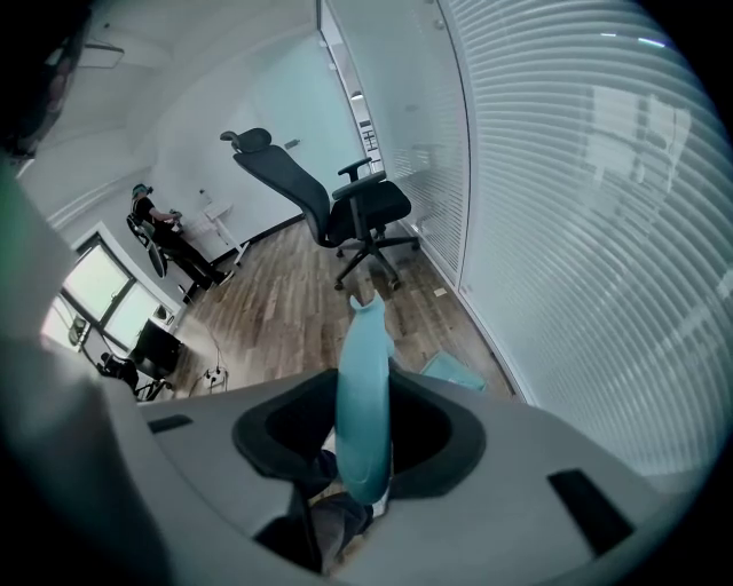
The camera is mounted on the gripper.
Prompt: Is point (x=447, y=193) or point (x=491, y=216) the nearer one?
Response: point (x=491, y=216)

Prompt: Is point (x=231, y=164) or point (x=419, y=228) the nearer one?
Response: point (x=419, y=228)

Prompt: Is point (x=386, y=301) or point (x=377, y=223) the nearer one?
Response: point (x=377, y=223)

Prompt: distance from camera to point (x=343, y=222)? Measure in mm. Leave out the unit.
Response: 854

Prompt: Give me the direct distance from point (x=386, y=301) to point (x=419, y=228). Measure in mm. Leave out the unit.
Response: 574

